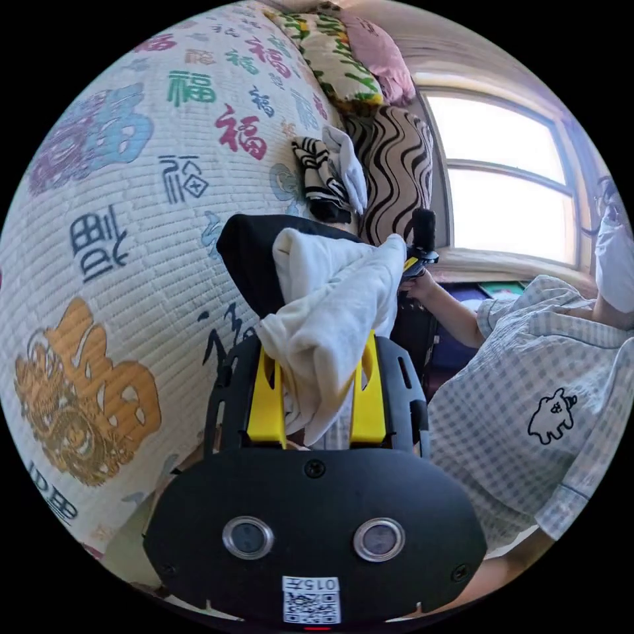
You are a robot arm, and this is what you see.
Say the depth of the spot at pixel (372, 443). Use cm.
about 6.0 centimeters
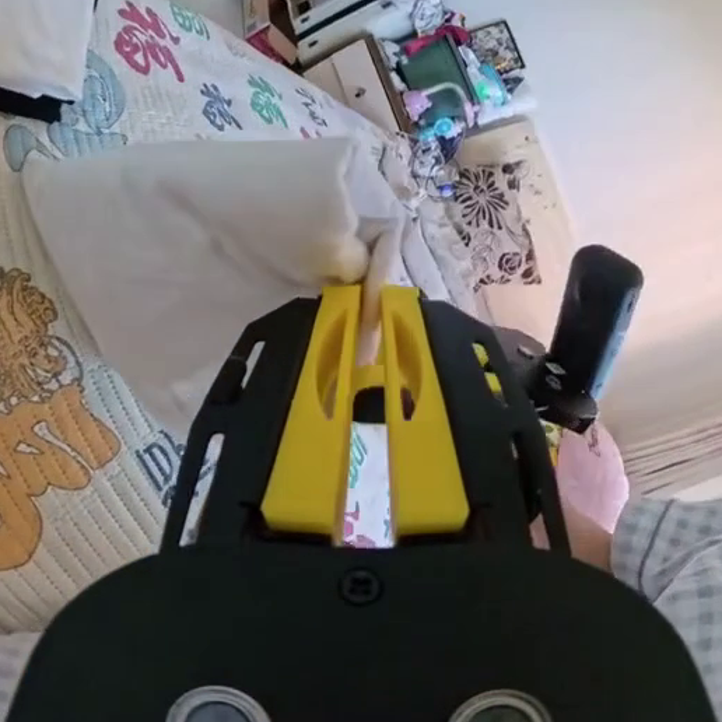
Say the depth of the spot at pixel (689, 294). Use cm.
about 179.5 centimeters
